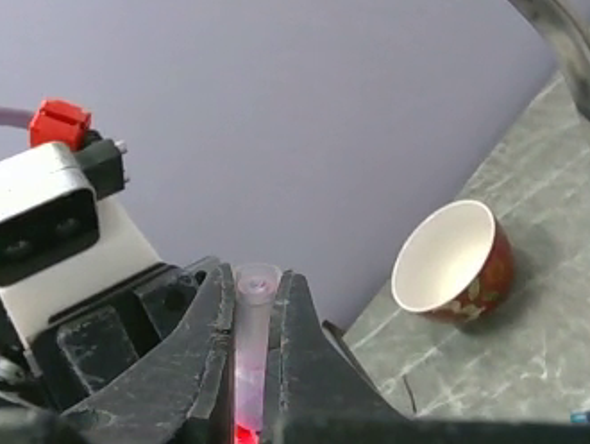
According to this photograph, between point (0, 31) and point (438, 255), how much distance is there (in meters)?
0.461

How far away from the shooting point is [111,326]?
0.808 ft

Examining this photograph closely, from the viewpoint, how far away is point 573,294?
57.0 cm

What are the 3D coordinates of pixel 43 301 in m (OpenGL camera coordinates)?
(-0.089, -0.028, -0.248)

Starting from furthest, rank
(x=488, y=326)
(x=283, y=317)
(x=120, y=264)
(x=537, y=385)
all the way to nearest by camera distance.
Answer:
(x=488, y=326)
(x=537, y=385)
(x=120, y=264)
(x=283, y=317)

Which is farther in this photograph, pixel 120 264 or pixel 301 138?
pixel 301 138

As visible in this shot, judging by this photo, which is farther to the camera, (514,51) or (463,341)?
(514,51)

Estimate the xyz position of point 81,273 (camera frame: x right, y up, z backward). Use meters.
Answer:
(-0.077, -0.018, -0.253)

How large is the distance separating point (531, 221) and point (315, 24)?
29.0cm

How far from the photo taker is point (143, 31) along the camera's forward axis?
67.6 cm

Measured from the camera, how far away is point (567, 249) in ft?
1.979

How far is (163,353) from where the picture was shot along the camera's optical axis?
0.323ft

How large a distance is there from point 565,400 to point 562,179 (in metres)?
0.224

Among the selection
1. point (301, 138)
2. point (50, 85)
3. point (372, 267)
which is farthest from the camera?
point (372, 267)

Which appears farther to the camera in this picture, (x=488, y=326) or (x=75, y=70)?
(x=75, y=70)

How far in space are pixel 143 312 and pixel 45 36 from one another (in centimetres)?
48.7

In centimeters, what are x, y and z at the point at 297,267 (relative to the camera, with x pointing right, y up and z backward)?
(0.3, -5.1, -78.8)

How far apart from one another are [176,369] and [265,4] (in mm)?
650

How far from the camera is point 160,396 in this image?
8.3 cm

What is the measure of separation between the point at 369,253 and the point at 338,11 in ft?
0.884

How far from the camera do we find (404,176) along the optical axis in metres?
0.789

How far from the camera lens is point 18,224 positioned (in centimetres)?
22.5

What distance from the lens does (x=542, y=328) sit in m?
0.576
